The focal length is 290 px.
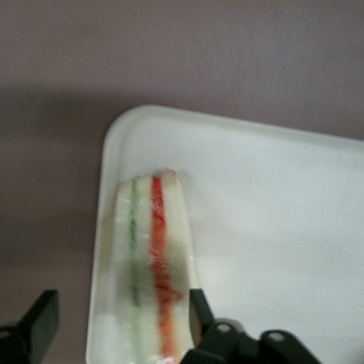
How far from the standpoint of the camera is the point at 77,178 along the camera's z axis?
0.763 feet

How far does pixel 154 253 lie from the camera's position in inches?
8.32

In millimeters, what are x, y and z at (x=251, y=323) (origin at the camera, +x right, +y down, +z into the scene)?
(67, 137, 285)

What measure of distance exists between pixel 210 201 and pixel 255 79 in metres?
0.101

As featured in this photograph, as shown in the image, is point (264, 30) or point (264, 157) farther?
point (264, 157)

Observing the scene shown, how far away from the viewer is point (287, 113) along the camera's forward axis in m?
0.232

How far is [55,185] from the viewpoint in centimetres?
23.3

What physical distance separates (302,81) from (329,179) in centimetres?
8.3

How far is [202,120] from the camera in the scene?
0.751ft

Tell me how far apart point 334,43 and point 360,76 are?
33 mm

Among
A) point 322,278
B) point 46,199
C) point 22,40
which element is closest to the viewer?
point 22,40

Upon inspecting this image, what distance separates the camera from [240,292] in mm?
274

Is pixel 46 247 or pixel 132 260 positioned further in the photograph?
pixel 46 247

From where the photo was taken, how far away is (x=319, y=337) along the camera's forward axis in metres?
0.294

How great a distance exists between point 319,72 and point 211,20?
8.9 centimetres

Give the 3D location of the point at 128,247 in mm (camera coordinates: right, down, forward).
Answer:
(-40, 49, 216)

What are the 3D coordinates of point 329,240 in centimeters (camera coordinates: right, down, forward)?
(12.9, 5.2, 26.4)

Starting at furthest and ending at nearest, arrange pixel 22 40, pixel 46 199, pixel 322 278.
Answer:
pixel 322 278, pixel 46 199, pixel 22 40

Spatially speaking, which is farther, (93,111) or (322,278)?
(322,278)

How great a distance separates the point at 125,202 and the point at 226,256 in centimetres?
10.4

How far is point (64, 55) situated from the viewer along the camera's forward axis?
208mm

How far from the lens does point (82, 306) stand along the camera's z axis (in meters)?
0.268

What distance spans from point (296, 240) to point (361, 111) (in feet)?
0.380
